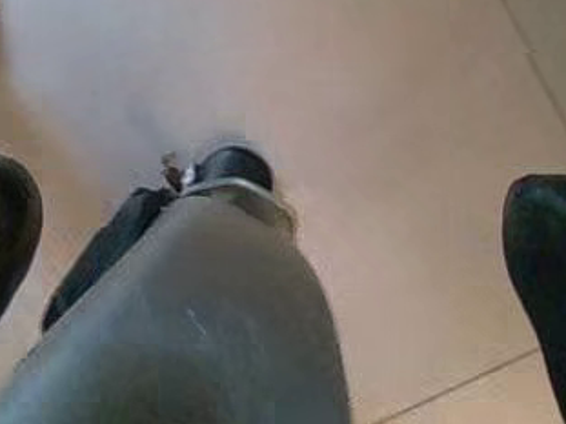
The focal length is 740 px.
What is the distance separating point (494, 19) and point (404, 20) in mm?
72

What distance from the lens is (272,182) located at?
0.623 m

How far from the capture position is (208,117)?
0.611 metres

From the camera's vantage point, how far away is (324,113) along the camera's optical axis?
615mm

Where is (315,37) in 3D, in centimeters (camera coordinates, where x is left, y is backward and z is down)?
(-2.7, -59.9, -14.4)

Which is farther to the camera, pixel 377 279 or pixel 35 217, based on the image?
pixel 377 279

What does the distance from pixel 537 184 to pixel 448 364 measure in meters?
0.600

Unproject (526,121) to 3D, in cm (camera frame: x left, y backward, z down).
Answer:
(-20.0, -62.2, -7.6)

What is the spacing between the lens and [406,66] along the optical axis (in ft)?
1.995

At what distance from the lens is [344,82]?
610 millimetres

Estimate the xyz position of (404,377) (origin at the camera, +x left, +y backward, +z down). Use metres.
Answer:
(-0.104, -0.673, 0.142)

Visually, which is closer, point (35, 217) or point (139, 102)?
point (35, 217)

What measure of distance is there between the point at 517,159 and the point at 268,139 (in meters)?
0.207

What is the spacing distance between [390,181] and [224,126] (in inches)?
5.77

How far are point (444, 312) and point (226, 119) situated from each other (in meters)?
0.250

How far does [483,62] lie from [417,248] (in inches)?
6.46

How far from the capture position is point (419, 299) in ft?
2.149

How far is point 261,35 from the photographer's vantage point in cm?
59.5

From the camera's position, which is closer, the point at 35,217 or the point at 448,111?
the point at 35,217

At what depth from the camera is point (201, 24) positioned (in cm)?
59.1

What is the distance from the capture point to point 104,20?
23.16 inches
